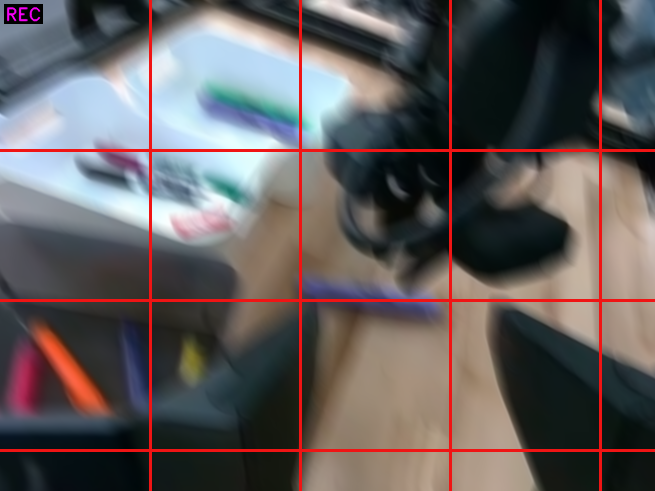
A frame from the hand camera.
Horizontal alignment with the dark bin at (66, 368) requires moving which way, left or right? left
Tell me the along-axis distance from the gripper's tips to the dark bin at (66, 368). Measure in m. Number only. 0.147
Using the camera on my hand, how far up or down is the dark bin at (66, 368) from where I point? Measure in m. down 0.118
